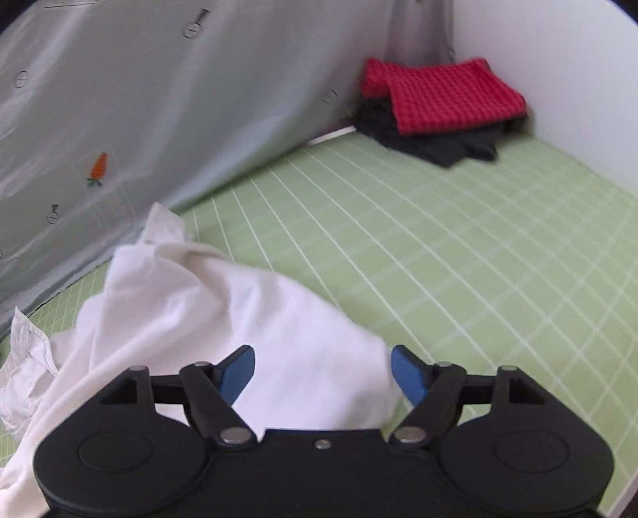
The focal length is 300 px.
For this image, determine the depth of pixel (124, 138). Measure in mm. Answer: It's 361 millimetres away.
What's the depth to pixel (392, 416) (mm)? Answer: Close to 179 millimetres.
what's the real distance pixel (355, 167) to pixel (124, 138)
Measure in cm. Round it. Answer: Somewhere around 39 centimetres.
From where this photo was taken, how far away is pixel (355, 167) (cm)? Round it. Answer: I'd estimate 45 centimetres.
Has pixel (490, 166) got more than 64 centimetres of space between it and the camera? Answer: no
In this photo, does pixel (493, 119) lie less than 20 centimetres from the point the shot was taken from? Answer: no
